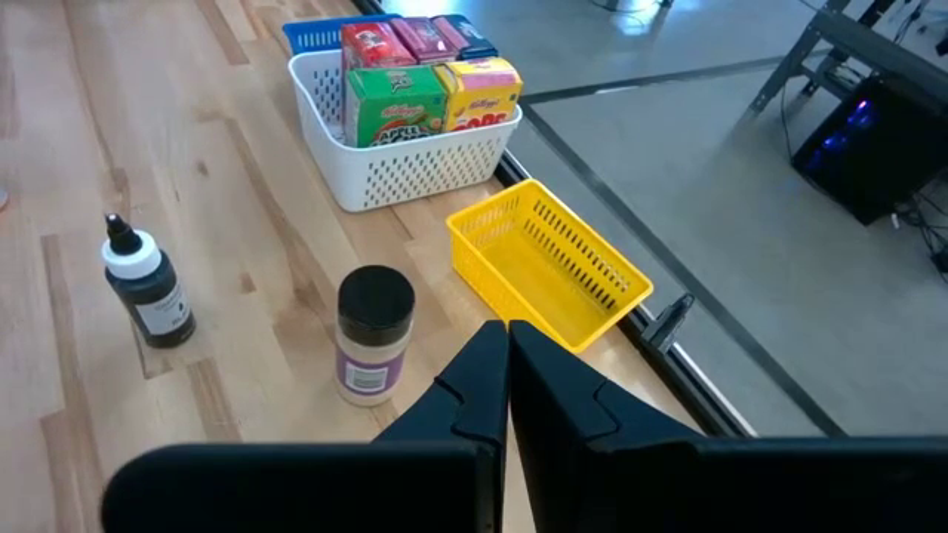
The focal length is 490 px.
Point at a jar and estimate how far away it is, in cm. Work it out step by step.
Location: (376, 293)
Edge pixels: (336, 333), (407, 337)
Apparent size = √((407 − 336)² + (337 − 333)²) = 71 px
Actual size ≈ 4.3 cm
Depth = focal length × actual size / apparent size = 490 × 4.3 / 71 = 29.7 cm
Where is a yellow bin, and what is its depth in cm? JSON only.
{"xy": [554, 280], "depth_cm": 45.5}
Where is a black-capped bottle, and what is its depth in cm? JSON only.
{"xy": [139, 271], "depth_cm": 28.0}
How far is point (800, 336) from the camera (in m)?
1.66
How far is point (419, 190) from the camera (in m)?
0.47
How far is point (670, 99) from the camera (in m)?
2.50
